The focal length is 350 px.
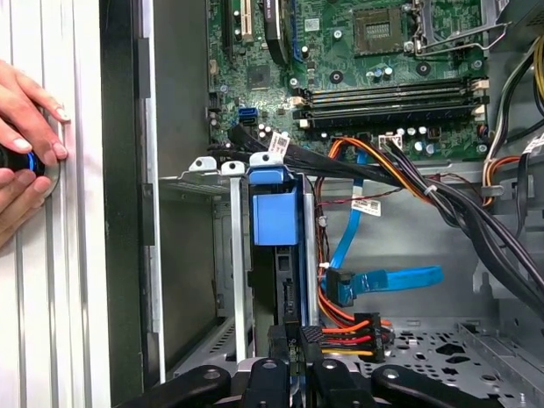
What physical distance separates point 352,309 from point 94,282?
0.269 meters

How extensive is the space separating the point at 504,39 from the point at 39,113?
441 mm

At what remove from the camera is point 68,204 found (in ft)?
1.234

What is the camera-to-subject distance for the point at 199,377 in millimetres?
105

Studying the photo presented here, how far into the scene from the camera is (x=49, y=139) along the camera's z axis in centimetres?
35.9

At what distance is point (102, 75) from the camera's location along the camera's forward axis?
0.177 meters

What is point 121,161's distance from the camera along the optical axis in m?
0.174

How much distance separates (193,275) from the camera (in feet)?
0.896

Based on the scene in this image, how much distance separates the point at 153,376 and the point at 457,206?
0.218 metres

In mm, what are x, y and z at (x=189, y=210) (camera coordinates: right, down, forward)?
(-66, 5, 279)

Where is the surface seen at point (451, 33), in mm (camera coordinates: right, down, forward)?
(154, -147, 299)

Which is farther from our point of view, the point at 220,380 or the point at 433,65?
the point at 433,65

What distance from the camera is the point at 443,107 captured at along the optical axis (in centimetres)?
28.6

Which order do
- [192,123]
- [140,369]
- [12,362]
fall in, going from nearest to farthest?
[140,369] → [192,123] → [12,362]

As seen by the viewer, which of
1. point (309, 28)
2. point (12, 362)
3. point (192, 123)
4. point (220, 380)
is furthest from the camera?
point (12, 362)

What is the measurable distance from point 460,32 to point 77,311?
45.5 centimetres

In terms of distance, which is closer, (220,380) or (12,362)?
(220,380)

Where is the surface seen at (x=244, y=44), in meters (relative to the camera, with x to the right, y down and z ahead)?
(-0.026, -0.151, 0.328)

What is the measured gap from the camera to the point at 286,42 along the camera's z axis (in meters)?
0.285

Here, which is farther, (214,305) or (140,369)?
(214,305)

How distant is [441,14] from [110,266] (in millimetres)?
327

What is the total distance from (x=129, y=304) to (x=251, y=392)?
103 mm

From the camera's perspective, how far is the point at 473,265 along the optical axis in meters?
0.309
